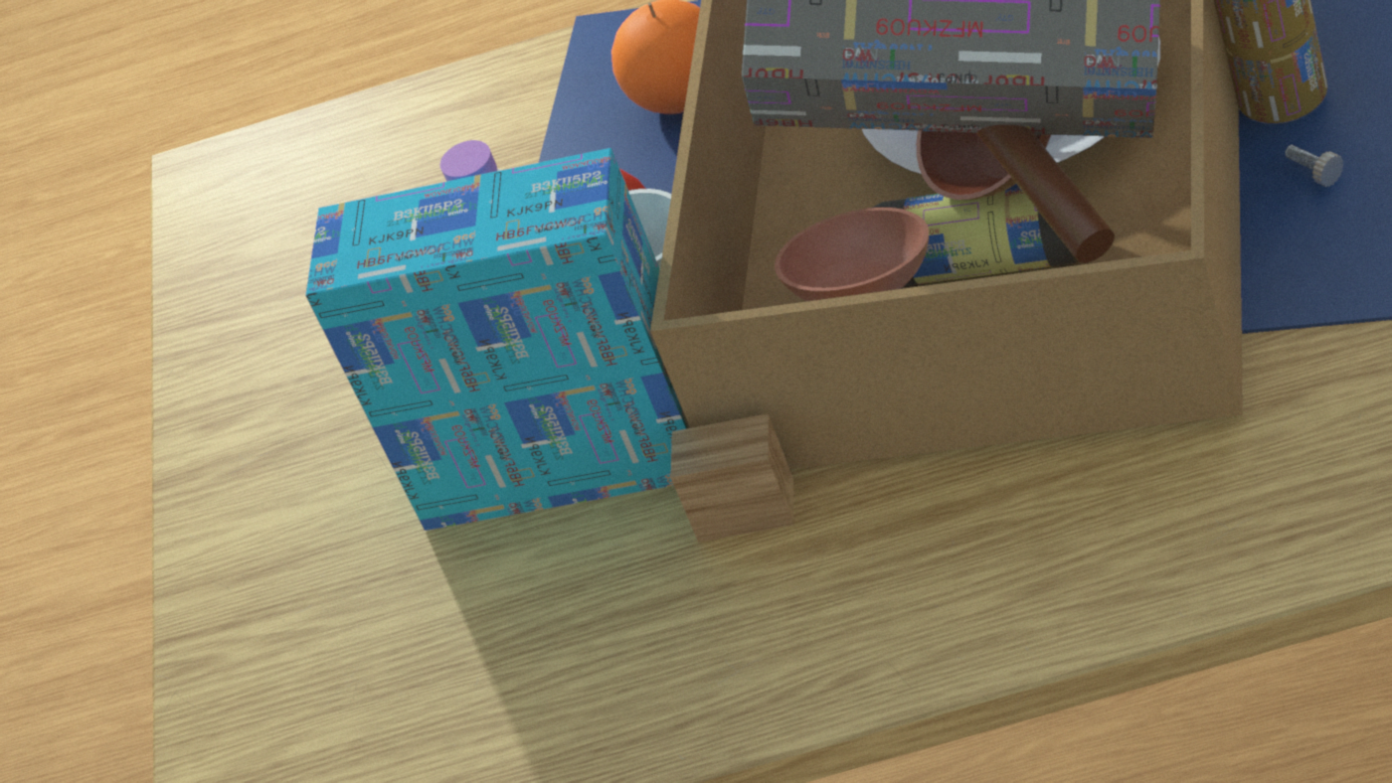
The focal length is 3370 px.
**Question:** The bolt seen at (1320, 166) is how far from the camera (meters)?
**Answer:** ~1.91m

**Question:** what's the real distance the bowl seen at (853, 253) to the bolt seen at (1320, 166)
Use meters.
**Answer:** ~0.27m

**Question:** Judge whether the box seen at (501, 337) lies more than 0.77m away from the camera. (Y/N)
**Answer:** Y

**Question:** Can you tell how far point (1169, 196) is from the camera (meters)?
**Answer:** ~1.95m

**Question:** ok so point (99, 269) and point (875, 167), which one is further away from the camera in this shot
**Answer:** point (99, 269)

**Question:** camera to the bowl seen at (853, 253) distance pls
Use meters.
**Answer:** ~1.92m

